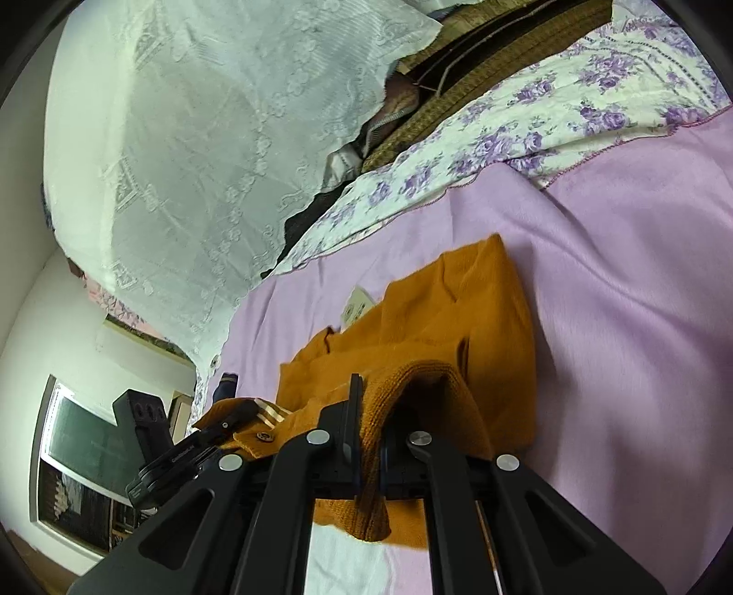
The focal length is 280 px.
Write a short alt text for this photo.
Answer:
A black gripper holds part of a mustard-orange garment above a lavender sheet, with white lacy fabric behind it.
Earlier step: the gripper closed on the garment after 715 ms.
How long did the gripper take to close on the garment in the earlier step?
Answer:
715 ms
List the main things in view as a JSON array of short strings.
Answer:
["black gripper", "mustard-orange garment", "lavender sheet", "floral fabric border", "white lacy fabric", "window-like pane in a white frame"]
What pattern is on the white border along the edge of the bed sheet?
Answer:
It has a print of purple flowers on a white background.
whether the cardigan at pixel <495, 320> is farther from the viewer than the point at pixel <227, 387>
(yes/no)
Answer:
no
